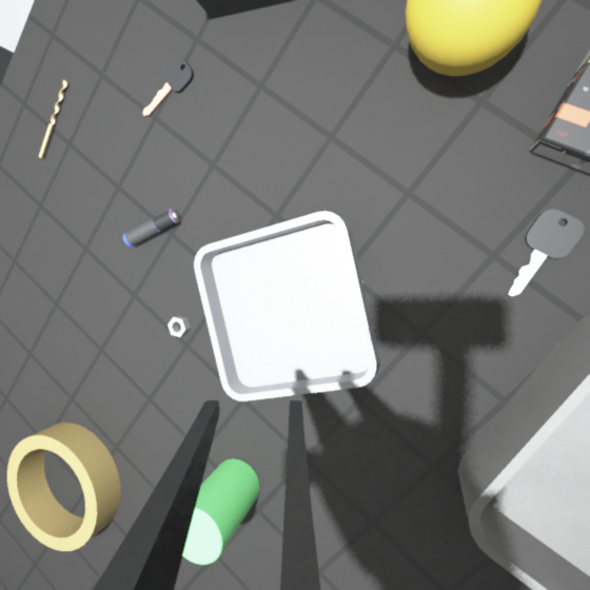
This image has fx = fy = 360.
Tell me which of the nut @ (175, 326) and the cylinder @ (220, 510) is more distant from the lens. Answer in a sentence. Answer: I'd go with the nut.
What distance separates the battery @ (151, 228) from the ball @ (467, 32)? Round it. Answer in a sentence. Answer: I'd say 8 in.
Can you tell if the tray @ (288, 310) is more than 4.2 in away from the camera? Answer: Yes
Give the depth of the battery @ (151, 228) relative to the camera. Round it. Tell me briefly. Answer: Estimated at 10 in.
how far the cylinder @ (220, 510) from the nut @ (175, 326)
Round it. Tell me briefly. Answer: Straight line: 5 in.
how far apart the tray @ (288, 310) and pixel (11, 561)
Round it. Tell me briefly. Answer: Around 16 in, point to point.
